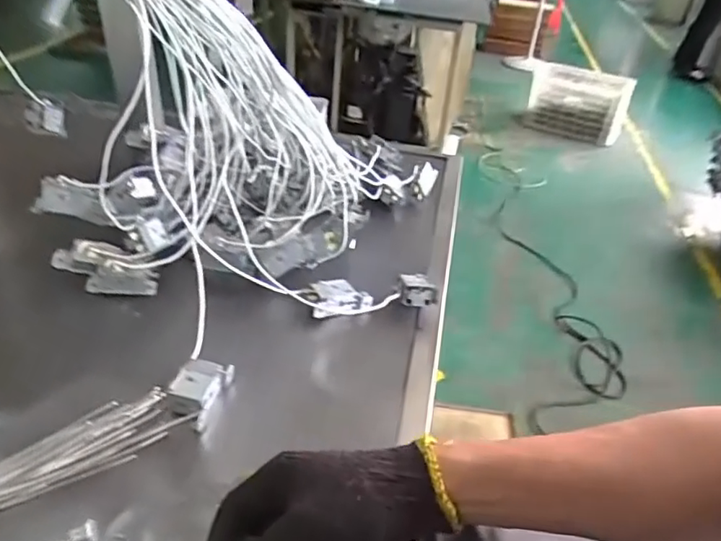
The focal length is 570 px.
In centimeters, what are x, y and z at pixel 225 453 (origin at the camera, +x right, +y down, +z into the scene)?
(-11.7, 15.8, 49.5)

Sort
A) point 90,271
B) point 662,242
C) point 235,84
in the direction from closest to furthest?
1. point 235,84
2. point 90,271
3. point 662,242

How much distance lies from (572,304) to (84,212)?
62.59 inches

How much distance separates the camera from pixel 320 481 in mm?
326

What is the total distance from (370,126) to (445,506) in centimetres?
225.5

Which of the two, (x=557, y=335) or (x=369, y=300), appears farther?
(x=557, y=335)

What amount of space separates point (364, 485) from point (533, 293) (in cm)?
168.3

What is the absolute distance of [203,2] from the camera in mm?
473

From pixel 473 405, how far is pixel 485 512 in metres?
1.25

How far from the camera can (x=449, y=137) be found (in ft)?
8.46

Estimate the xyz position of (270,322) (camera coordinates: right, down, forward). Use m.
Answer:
(-0.097, 0.056, 0.618)

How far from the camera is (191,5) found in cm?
47.5

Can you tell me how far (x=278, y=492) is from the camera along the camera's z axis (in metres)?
0.34

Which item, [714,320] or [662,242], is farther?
[662,242]

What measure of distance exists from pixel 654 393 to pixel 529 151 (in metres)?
1.37

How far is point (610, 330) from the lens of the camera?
5.704 ft

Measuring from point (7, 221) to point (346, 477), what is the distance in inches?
33.12

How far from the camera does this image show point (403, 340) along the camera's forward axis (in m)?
0.61

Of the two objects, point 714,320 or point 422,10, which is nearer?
point 714,320

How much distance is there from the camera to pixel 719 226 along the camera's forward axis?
2330 millimetres

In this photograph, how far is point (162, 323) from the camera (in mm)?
622

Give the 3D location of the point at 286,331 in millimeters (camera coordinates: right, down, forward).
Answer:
(-79, 65, 614)

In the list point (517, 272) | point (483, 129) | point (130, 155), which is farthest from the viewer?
point (483, 129)
